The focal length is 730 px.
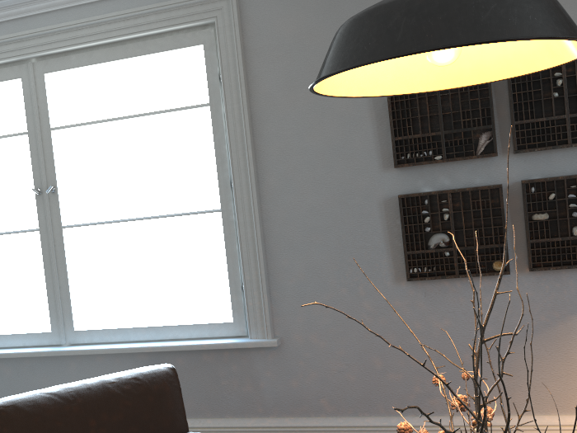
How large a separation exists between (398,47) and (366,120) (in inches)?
96.2

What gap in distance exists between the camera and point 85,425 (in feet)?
9.60

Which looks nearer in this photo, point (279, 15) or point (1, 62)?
point (279, 15)

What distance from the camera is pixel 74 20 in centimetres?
398

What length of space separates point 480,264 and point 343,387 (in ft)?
3.00

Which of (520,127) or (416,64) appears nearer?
(416,64)

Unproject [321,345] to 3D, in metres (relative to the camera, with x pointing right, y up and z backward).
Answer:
(0.16, -0.66, -3.70)

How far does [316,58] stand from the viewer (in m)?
3.64

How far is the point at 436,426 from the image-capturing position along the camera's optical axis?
3547mm

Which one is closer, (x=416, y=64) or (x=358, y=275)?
(x=416, y=64)

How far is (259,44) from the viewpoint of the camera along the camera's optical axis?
12.2 ft

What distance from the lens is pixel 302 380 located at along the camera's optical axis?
373cm

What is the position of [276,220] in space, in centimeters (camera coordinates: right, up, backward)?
(-6, -2, -373)

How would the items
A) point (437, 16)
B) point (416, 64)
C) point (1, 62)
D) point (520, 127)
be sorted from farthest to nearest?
1. point (1, 62)
2. point (520, 127)
3. point (416, 64)
4. point (437, 16)

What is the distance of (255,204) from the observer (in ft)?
12.2

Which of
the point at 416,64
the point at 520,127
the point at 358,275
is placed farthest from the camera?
the point at 358,275

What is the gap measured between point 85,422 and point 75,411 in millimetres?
63

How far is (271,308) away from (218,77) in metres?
1.23

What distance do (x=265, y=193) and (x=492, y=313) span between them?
125 cm

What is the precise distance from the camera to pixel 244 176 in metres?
3.74

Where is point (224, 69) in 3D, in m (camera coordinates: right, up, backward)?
(-0.33, 0.75, -3.75)

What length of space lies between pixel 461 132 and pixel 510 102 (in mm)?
252

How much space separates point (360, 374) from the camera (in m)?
3.65
